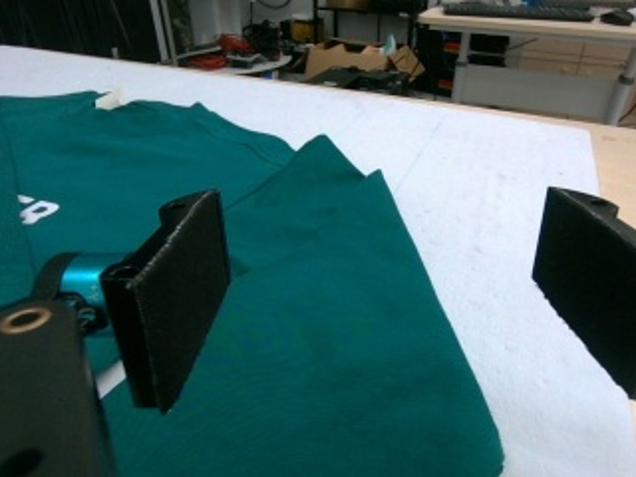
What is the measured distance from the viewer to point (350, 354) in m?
0.154

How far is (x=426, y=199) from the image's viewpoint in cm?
26.5

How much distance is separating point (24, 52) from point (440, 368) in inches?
28.57

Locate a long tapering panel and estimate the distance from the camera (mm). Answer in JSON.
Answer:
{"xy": [344, 299], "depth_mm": 177}

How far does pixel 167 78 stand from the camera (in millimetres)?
510

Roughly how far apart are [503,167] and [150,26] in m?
2.340

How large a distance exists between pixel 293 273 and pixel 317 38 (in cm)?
318.9

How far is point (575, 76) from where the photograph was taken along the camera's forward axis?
59.45 inches

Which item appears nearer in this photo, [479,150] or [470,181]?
[470,181]

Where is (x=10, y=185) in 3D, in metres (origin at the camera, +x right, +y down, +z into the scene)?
(-0.189, -0.032, 0.278)

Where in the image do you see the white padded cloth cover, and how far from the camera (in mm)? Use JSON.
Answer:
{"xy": [493, 209], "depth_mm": 252}

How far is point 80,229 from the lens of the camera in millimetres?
236

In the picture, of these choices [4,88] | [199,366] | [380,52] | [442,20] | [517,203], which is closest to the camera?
[199,366]

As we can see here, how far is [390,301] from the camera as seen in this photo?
0.174 m

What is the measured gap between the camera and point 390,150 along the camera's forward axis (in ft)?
1.085

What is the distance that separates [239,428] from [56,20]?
6.977 ft

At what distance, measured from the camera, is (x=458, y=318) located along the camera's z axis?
0.590ft

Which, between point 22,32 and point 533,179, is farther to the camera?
point 22,32

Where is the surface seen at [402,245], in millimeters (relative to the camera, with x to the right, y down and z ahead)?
(40, 3, 203)
